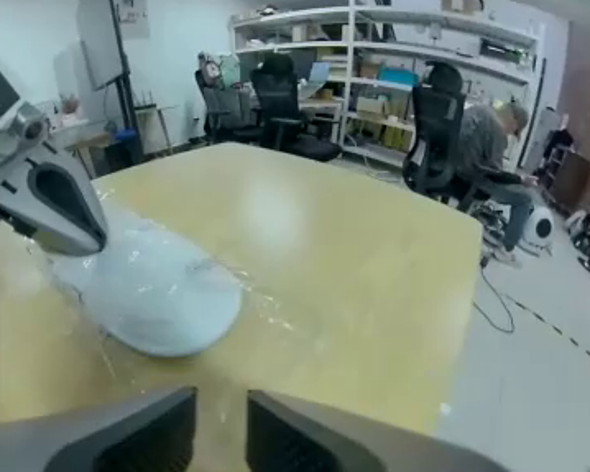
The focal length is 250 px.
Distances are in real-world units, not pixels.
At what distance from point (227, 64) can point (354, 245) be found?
2426 millimetres

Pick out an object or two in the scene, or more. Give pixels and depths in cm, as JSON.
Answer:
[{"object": "shoe", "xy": [158, 298], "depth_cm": 16.2}]

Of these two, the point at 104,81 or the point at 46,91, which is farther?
the point at 46,91

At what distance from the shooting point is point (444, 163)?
1.52 meters

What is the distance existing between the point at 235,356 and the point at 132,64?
134.76 inches

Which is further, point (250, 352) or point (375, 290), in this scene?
point (375, 290)

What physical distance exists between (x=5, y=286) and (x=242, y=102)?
2528 millimetres

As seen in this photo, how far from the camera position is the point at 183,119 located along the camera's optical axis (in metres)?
3.10

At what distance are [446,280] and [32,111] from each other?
0.40m

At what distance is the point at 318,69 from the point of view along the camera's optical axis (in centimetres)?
244.6

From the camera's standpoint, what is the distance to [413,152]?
174.0 cm

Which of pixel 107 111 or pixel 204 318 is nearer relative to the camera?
pixel 204 318

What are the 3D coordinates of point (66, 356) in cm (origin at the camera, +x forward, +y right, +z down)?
(11.2, -15.5, 8.3)

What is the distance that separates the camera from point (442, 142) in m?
1.50

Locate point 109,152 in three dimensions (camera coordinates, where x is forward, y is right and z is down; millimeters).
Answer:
(1754, -1569, -801)

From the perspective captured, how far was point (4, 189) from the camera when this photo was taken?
103 mm

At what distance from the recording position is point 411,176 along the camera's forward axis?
1.75m

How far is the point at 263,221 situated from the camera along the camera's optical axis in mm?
303
